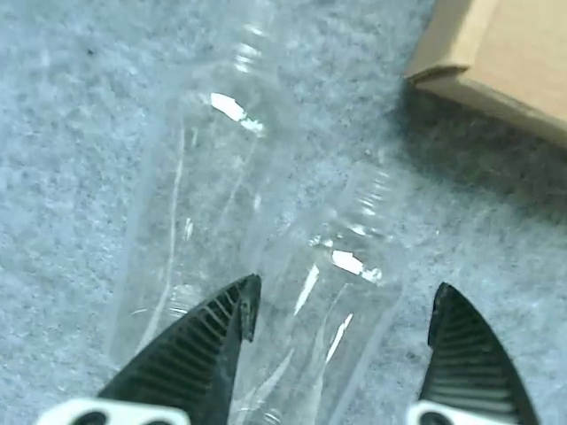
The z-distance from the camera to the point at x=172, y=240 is 14.6 centimetres.
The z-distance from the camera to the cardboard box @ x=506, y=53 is 8.5 centimetres.
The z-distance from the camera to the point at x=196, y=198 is 14.1 centimetres.
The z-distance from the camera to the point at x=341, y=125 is 13.1 centimetres.
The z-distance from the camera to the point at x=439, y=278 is 14.3 centimetres.
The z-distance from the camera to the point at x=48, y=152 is 14.0 centimetres.
